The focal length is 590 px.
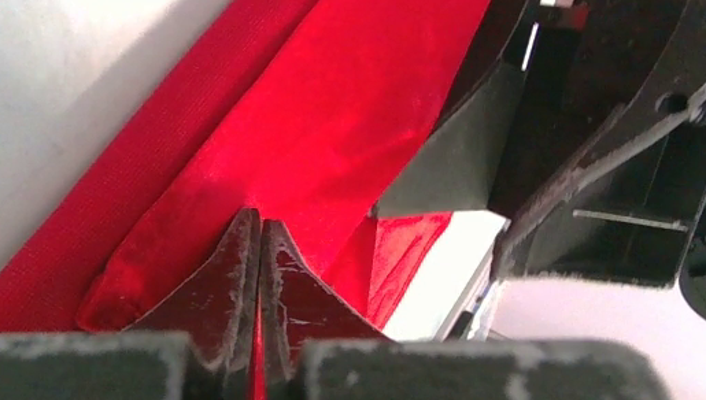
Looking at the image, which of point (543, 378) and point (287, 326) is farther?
point (287, 326)

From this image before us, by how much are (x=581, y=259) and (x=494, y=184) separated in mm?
67

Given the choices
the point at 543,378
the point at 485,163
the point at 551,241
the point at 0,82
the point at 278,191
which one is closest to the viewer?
the point at 543,378

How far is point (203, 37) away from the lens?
0.360 ft

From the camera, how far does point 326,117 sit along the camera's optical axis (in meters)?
0.160

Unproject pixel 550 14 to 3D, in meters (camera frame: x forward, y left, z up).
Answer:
(0.260, -0.083, 0.080)

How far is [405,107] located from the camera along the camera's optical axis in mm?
196

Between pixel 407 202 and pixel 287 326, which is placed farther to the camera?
pixel 407 202

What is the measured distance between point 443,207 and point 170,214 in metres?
0.156

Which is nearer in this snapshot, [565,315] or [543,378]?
[543,378]

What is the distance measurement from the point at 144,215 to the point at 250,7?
4.7cm

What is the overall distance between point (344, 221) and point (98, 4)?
12.3 centimetres

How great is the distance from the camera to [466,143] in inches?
9.54

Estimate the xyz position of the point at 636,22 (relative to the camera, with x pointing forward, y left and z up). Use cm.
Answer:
(23.3, -10.5, 6.7)

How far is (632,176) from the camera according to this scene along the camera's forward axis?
214 millimetres

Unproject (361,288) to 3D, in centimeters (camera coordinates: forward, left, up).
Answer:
(24.2, -0.2, -3.5)

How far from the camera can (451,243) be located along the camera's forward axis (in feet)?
1.353

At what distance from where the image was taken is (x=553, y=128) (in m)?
0.255

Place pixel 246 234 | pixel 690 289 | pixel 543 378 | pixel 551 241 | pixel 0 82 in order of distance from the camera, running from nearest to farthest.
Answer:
1. pixel 543 378
2. pixel 0 82
3. pixel 246 234
4. pixel 551 241
5. pixel 690 289

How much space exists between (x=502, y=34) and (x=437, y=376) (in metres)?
0.226

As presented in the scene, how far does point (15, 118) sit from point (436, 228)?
262 mm

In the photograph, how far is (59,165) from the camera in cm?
9.1

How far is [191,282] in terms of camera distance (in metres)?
0.096
